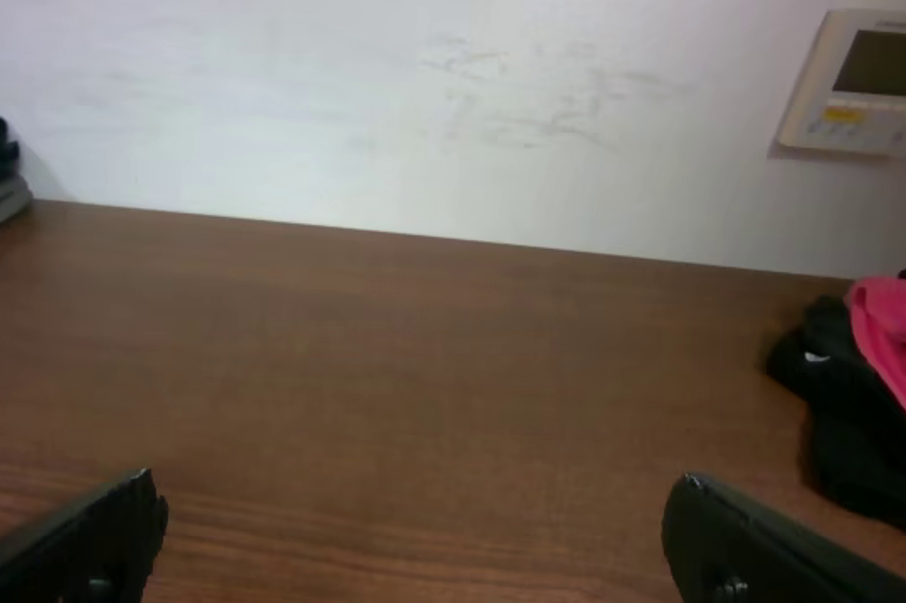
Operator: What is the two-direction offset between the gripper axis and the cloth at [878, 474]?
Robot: 0.284 m right, 0.163 m down
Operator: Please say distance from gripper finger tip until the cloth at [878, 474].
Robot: about 0.377 m
